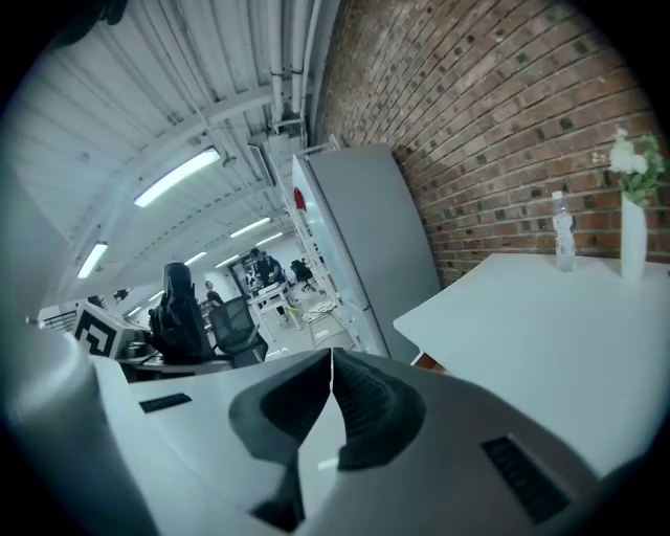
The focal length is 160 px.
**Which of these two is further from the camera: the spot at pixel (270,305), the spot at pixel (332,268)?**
The spot at pixel (270,305).

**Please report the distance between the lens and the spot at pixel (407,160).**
754 mm.

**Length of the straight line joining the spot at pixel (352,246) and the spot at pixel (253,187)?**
2950 mm.

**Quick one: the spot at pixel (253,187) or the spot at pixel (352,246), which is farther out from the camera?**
The spot at pixel (253,187).

